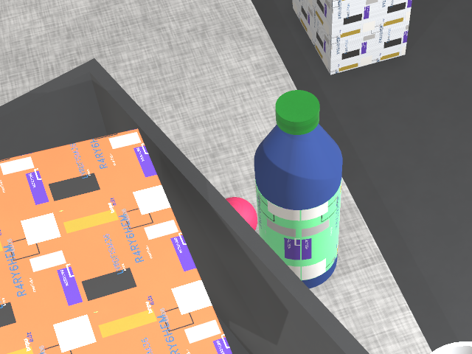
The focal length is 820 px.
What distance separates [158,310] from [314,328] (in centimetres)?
9.2

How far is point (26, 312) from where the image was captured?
0.455 meters

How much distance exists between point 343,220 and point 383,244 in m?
0.983

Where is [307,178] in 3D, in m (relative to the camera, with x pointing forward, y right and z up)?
(0.573, 0.050, -0.001)

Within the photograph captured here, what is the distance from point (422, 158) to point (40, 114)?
1322 mm

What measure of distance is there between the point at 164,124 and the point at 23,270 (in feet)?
1.173

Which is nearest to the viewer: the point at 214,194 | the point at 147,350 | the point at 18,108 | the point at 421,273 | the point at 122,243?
the point at 147,350

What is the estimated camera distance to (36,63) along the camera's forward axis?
0.874m

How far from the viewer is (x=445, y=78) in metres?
1.959

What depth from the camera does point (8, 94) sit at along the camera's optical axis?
0.847m

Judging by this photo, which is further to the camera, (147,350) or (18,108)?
(18,108)

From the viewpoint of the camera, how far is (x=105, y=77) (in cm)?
60.7

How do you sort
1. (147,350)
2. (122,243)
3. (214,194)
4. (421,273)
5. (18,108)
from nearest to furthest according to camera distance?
(147,350)
(122,243)
(214,194)
(18,108)
(421,273)

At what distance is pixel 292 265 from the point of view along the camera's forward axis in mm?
650

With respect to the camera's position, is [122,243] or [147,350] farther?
[122,243]

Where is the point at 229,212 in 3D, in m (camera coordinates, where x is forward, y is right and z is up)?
(0.522, -0.004, -0.023)

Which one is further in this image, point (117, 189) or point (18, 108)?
point (18, 108)

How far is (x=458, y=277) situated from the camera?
161.5cm

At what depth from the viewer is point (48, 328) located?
1.482 ft

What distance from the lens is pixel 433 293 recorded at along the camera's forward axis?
1.596 metres

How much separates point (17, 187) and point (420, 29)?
1730mm

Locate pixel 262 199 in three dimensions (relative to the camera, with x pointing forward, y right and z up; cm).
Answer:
(60.7, 1.9, -1.7)

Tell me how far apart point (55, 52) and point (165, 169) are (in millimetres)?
366
